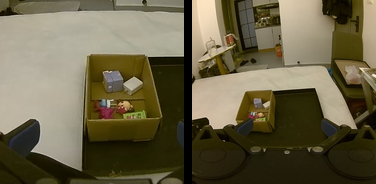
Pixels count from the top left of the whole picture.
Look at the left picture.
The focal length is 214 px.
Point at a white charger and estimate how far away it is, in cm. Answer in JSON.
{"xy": [132, 86], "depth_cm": 54.9}
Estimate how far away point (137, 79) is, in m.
0.565
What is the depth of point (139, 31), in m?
0.820
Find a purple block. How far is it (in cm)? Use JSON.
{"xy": [112, 81], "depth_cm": 53.0}
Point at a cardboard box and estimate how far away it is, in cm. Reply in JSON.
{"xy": [122, 126], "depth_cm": 40.4}
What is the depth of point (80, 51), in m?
0.715
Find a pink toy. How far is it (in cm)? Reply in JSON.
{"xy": [104, 110], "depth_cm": 47.4}
